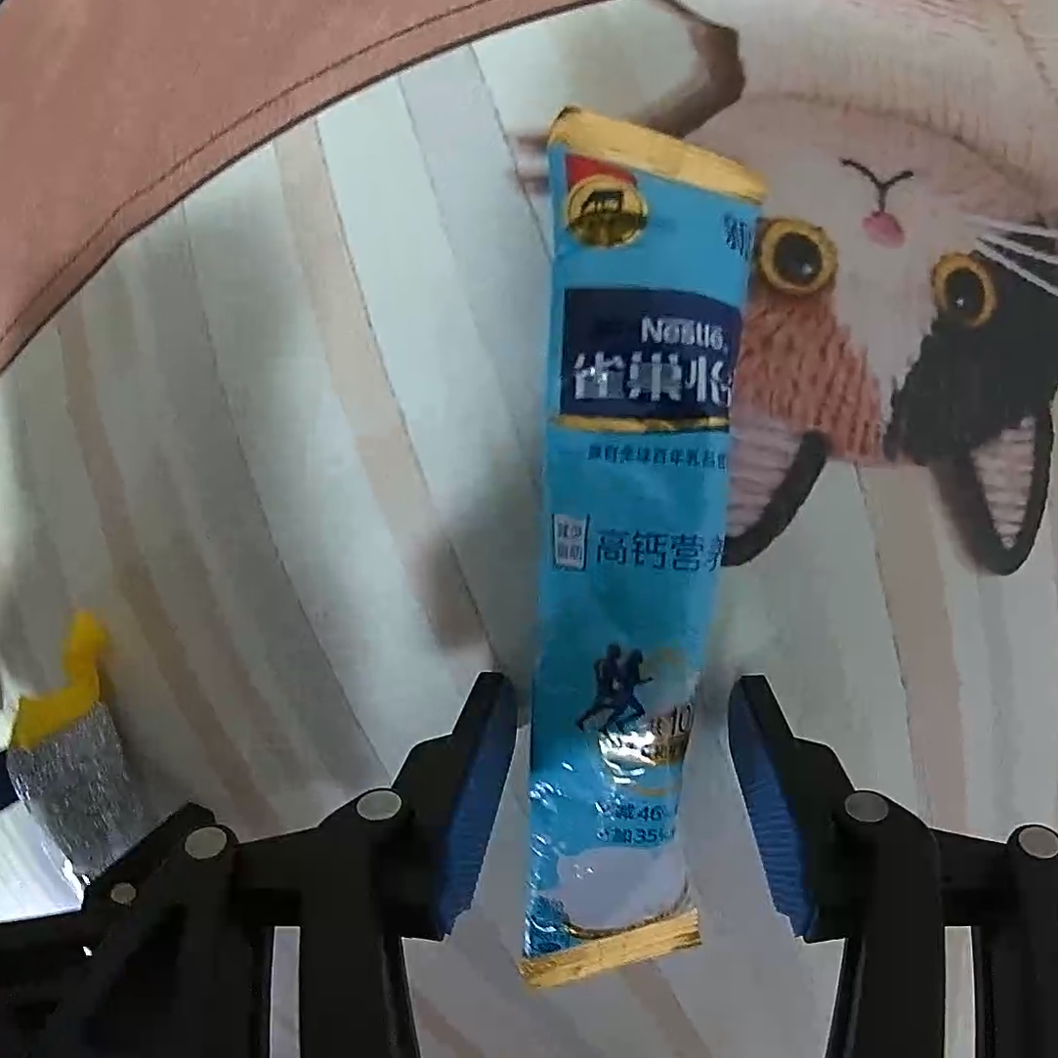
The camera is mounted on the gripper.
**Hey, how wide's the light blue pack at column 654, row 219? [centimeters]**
roughly 2.4 cm

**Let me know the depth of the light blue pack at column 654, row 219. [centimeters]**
roughly 7.3 cm

